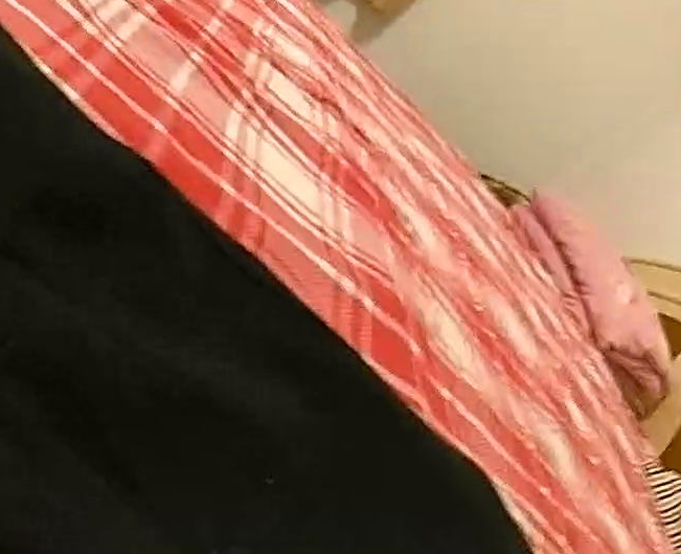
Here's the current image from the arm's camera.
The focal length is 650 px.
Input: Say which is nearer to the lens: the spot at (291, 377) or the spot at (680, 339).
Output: spot at (291, 377)
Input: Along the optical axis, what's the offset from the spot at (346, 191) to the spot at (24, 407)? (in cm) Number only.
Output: -29.8
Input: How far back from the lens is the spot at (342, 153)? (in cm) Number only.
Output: 45.8
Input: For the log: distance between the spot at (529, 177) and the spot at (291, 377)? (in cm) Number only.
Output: 240.7
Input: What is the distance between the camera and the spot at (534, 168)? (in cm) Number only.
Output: 239.7
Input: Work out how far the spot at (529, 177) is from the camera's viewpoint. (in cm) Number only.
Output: 241.7
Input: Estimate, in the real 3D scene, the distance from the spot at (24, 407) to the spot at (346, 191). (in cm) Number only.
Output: 31.3
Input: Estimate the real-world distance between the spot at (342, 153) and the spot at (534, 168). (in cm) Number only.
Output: 210.9
